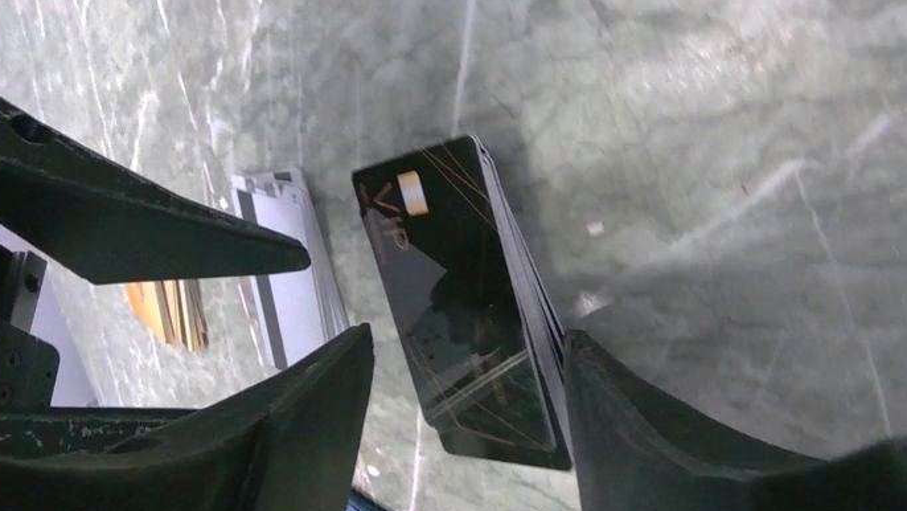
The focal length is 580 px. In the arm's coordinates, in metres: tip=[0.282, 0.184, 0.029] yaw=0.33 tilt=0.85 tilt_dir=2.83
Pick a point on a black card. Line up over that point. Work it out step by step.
Black card: pixel (487, 372)
Going straight down, the gripper lands at: (488, 330)
Error right in the picture ≈ 0.000 m
Error up in the picture ≈ -0.014 m
Picture right, in the arm's axes = (cos(yaw), sin(yaw)) = (cos(0.33), sin(0.33)) = (0.946, 0.324)
Picture up, in the arm's axes = (-sin(yaw), cos(yaw)) = (-0.324, 0.946)
Move = error right × picture right + error up × picture up = 0.000 × (0.946, 0.324) + (-0.014) × (-0.324, 0.946) = (0.005, -0.013) m
New position = tip + move = (0.282, 0.184) + (0.005, -0.013) = (0.287, 0.171) m
Distance to move = √(0.005² + (-0.013)²) = 0.014 m
Already lined up (within 0.02 m)? 0.014 < 0.02, so yes
